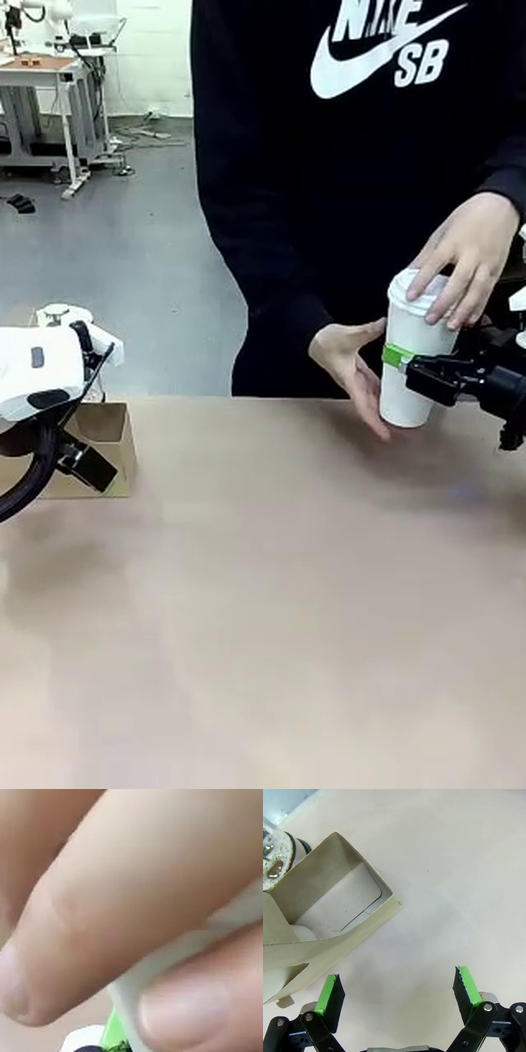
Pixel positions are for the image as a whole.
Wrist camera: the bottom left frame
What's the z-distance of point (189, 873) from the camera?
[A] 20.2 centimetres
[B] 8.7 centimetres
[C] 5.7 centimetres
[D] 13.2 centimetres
[C] 5.7 centimetres
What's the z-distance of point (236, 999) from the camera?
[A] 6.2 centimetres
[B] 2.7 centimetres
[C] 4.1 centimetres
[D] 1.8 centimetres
[A] 6.2 centimetres
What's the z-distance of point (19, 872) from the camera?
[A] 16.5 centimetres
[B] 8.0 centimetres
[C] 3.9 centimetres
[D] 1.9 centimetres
[B] 8.0 centimetres
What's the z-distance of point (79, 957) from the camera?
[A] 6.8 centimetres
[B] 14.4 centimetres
[A] 6.8 centimetres
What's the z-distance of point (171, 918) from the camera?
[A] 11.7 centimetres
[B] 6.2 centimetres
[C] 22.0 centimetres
[B] 6.2 centimetres
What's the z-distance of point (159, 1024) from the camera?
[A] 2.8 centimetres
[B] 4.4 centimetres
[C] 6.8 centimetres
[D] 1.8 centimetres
[C] 6.8 centimetres
